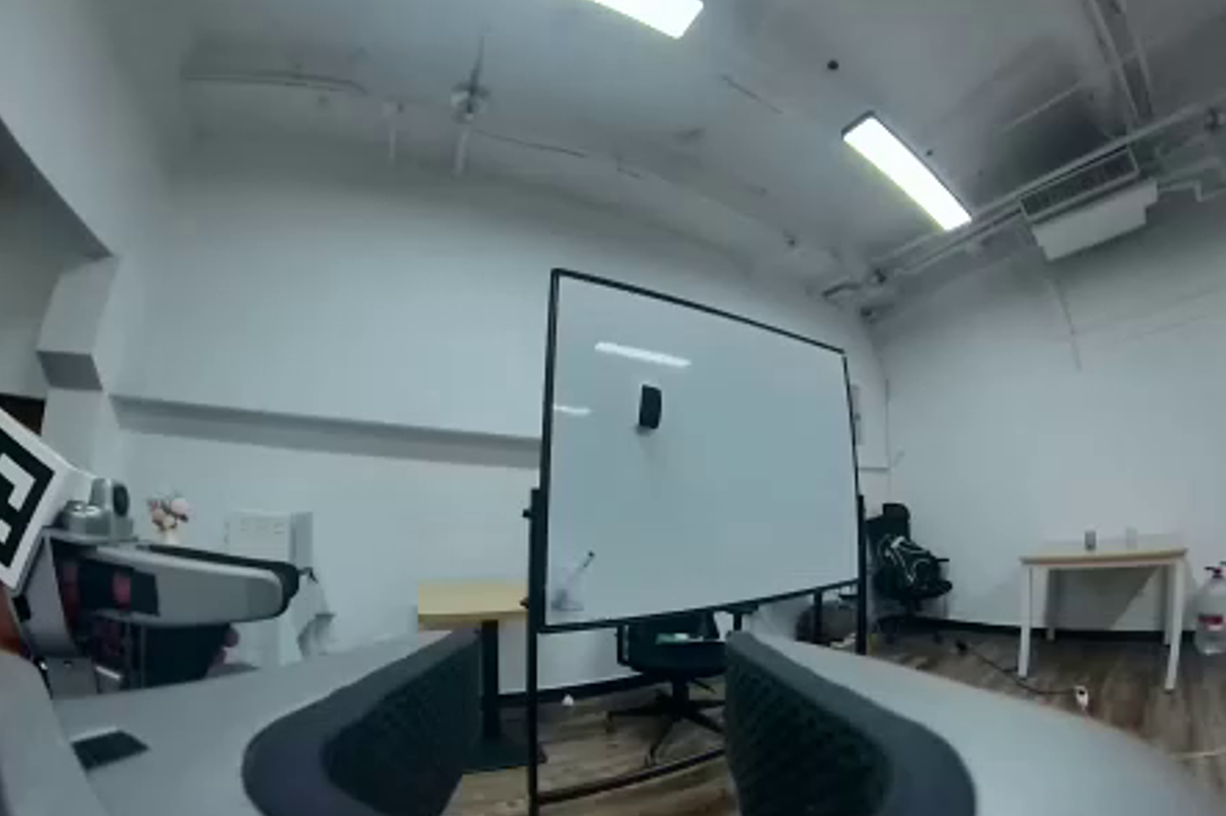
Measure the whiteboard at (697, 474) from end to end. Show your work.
Physical span ~ 90.4 cm
Endpoints: (697, 305), (697, 609)
Span in the image = 609 - 305 = 304 px
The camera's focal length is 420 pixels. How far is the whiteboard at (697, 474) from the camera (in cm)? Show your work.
Distance from the camera = focal length * physical span / span in the image = 420 * 90.4 / 304 = 124.9 cm
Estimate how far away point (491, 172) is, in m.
2.398
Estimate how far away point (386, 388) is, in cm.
200.8
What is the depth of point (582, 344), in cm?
107.4
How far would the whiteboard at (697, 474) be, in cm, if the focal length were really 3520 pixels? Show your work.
Distance from the camera = focal length * physical span / span in the image = 3520 * 90.4 / 304 = 1046.7 cm
